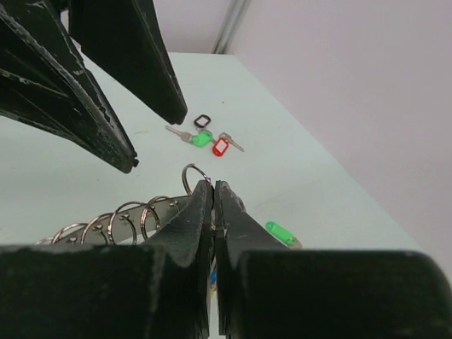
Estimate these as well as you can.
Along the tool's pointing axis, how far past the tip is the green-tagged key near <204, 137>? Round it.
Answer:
0.30 m
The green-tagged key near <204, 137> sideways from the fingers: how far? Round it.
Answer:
left by 0.02 m
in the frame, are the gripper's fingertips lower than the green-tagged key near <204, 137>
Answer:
yes
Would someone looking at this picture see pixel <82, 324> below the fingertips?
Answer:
yes
